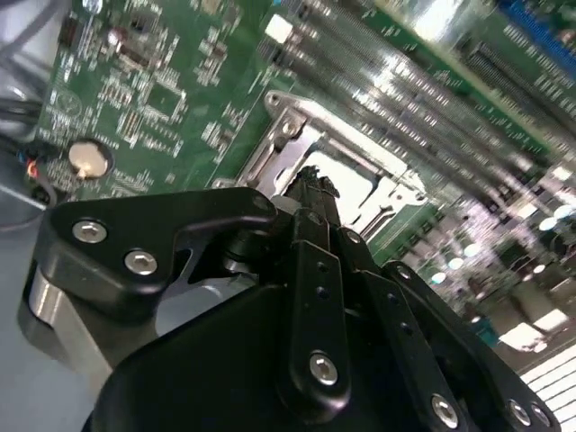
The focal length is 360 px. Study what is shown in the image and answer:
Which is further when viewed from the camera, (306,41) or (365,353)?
(306,41)

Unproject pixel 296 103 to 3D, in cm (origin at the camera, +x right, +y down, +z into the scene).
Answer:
(0.5, -5.2, 17.0)

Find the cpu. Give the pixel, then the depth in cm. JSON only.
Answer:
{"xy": [350, 184], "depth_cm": 18.5}

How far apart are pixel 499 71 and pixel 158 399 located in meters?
0.179

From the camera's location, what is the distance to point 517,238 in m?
0.207

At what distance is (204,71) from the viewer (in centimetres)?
16.6

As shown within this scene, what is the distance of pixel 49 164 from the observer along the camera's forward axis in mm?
193

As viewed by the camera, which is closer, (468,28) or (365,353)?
(365,353)

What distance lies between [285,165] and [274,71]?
0.045m

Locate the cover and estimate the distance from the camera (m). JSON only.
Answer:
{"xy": [288, 134], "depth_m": 0.174}

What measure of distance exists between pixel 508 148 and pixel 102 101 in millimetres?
203

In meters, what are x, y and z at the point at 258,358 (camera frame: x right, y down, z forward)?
(-0.005, 0.027, 0.067)

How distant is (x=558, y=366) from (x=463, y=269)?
72 mm

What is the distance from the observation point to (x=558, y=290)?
208 millimetres

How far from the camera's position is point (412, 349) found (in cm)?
7.7

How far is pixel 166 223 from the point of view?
0.084m

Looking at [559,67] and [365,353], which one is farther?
[559,67]

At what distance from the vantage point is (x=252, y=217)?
105 millimetres

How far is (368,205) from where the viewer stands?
7.59 inches
